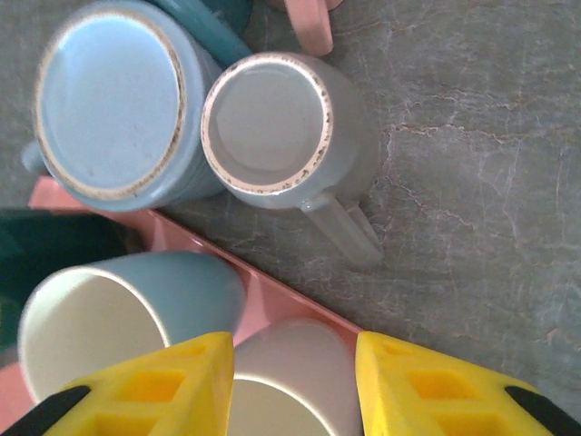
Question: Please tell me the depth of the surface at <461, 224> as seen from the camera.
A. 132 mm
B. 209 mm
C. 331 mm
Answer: B.

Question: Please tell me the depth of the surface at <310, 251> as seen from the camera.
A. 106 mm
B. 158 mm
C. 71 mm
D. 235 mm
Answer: D.

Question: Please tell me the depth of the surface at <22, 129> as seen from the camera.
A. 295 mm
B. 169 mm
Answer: A.

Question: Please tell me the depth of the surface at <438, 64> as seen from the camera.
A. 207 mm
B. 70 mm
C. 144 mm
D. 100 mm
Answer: A.

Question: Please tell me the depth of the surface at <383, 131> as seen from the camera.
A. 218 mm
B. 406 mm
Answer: A.

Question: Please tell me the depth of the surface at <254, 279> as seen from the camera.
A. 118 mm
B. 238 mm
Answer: B.

